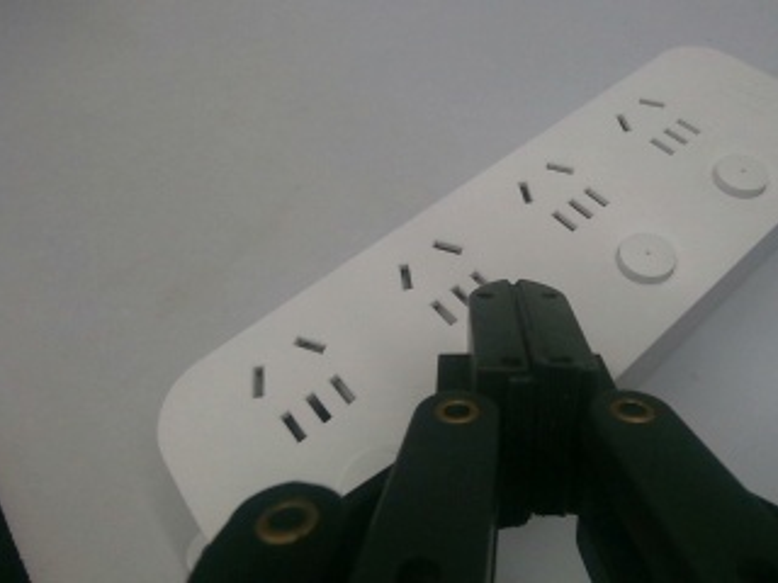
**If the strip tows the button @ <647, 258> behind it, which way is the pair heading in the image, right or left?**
left

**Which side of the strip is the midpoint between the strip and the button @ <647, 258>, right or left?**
right

